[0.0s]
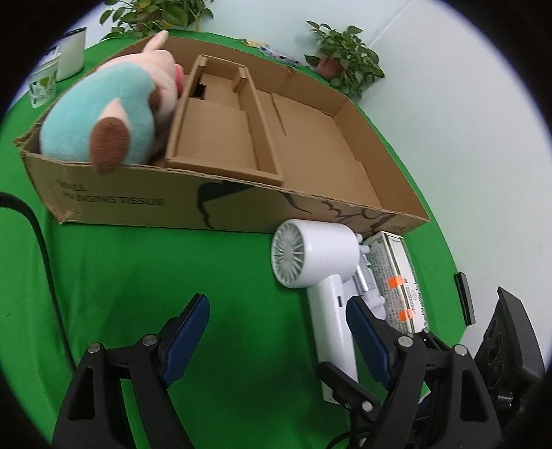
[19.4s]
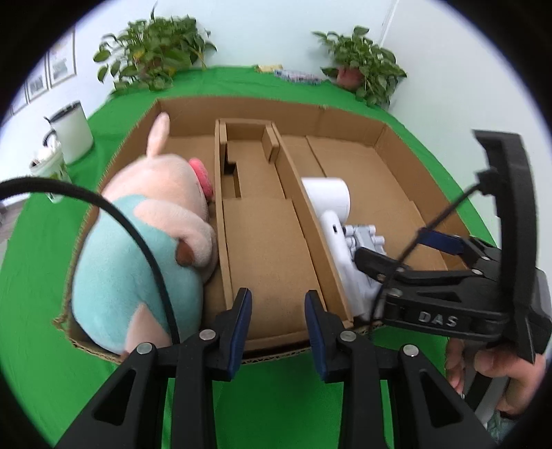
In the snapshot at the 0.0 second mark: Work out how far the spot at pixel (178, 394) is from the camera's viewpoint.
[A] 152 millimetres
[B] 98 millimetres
[B] 98 millimetres
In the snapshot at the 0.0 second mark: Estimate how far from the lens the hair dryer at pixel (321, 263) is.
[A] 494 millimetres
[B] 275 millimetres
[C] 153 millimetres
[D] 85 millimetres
[C] 153 millimetres
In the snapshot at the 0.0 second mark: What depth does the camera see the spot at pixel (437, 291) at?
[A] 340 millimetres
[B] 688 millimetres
[A] 340 millimetres
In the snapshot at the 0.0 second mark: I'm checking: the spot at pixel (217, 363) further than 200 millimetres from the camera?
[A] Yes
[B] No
[B] No
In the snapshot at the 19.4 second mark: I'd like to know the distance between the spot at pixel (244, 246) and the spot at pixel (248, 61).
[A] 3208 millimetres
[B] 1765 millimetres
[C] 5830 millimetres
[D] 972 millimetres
[D] 972 millimetres
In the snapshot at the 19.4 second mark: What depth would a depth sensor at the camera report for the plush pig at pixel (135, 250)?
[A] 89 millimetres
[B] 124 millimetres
[A] 89 millimetres
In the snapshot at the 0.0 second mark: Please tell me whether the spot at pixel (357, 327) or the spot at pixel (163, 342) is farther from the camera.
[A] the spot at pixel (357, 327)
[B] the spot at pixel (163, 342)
[A] the spot at pixel (357, 327)
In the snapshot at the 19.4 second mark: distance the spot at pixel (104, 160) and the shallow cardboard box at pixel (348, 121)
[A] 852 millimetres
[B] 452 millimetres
[B] 452 millimetres
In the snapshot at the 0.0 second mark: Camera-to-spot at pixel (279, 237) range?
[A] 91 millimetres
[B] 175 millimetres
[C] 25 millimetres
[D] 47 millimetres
[B] 175 millimetres
